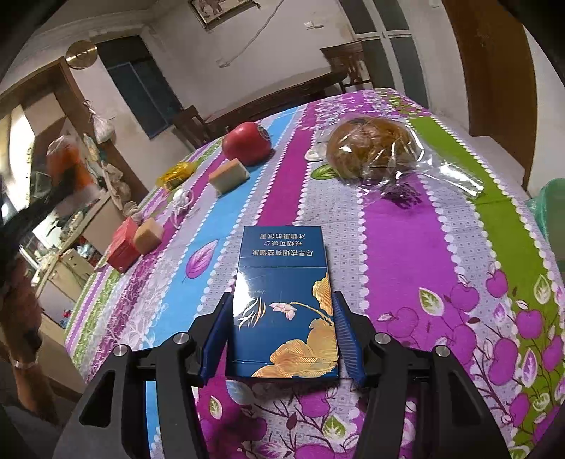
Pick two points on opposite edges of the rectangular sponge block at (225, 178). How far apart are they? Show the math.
Actual size ≈ 5.3 cm
Edges: (213, 186), (244, 166)
Size in the image = sqrt((244 - 213)^2 + (186 - 166)^2) = 37 px
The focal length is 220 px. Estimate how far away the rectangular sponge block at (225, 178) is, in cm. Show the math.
Depth = focal length * actual size / size in the image = 220 * 5.3 / 37 = 31.5 cm
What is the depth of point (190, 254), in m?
0.229
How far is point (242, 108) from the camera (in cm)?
108.8
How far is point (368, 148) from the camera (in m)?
0.175
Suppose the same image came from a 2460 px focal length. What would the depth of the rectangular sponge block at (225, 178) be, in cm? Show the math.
Depth = focal length * actual size / size in the image = 2460 * 5.3 / 37 = 352.4 cm
